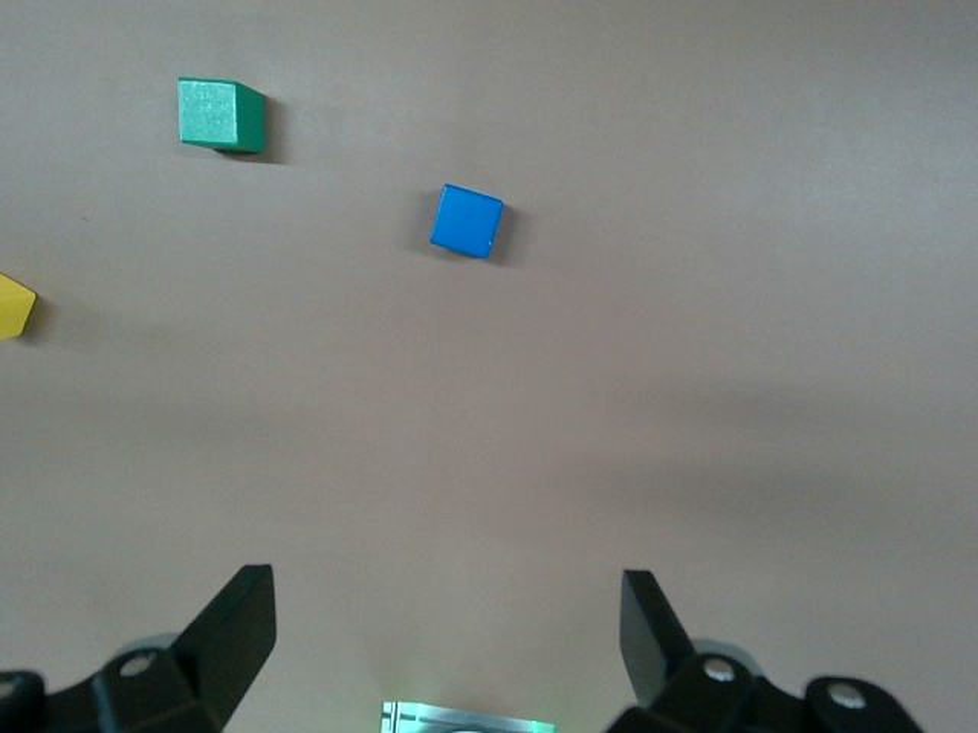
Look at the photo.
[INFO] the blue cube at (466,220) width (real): 0.049 m.
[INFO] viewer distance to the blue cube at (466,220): 0.484 m.
